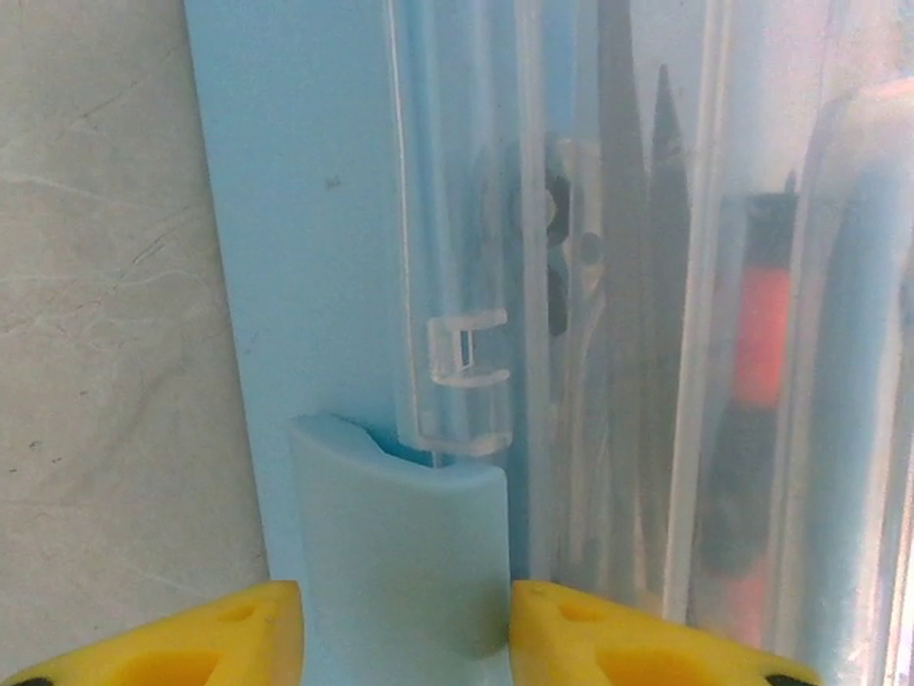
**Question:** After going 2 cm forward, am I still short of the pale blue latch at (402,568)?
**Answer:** Nope.

